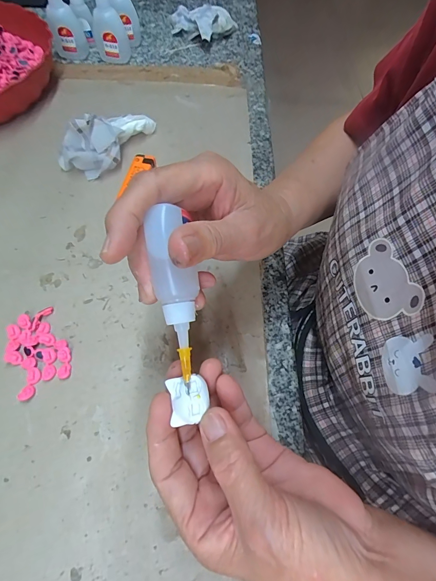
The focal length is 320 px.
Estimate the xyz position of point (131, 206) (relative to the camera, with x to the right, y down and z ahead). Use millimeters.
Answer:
(-41, -40, 154)

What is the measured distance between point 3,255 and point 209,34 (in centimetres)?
44.2

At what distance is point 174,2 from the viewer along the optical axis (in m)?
0.583

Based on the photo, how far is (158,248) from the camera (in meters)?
0.164

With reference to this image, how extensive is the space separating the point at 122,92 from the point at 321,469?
489 millimetres

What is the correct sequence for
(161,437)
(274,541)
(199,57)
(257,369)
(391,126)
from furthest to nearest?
(199,57)
(257,369)
(391,126)
(161,437)
(274,541)

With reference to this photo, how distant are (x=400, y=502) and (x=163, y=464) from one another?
208 mm

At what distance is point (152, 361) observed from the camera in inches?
10.40

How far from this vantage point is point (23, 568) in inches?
8.06

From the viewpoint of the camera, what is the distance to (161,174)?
0.161 metres

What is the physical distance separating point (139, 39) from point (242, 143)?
0.284 metres

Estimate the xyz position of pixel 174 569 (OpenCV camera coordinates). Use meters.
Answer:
(-0.026, 0.170, 0.203)

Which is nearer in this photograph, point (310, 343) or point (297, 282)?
point (310, 343)

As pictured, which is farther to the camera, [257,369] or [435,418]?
[257,369]

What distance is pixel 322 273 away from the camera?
0.857 ft

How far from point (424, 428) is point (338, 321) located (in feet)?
0.294

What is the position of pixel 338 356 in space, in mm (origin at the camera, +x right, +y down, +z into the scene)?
(92, 50, 238)

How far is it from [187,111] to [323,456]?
0.427 metres

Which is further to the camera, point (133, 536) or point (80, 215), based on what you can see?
point (80, 215)

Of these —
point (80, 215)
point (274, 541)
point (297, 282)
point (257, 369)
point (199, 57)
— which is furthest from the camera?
point (199, 57)

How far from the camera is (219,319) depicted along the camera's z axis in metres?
0.279

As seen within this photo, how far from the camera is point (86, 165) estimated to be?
34.7 centimetres

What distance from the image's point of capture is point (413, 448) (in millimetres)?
164
